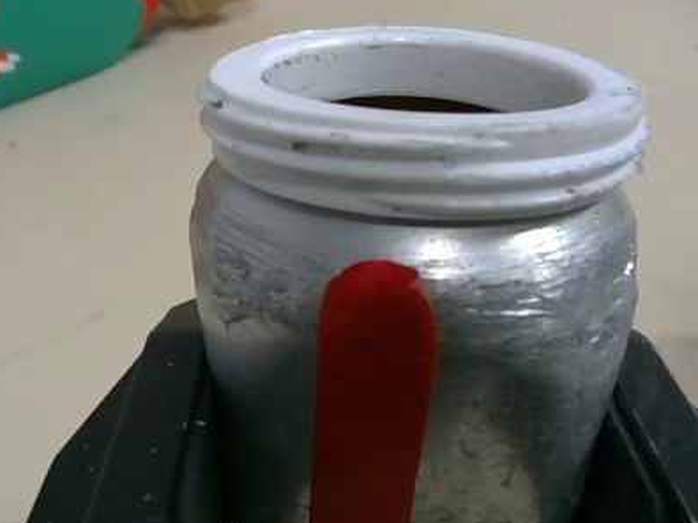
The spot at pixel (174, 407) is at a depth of 0.066 m.
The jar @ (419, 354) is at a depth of 0.058 m.
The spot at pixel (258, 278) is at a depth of 0.062 m.
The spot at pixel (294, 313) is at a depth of 0.060 m.
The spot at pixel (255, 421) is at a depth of 0.067 m.
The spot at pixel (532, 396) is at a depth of 0.061 m.
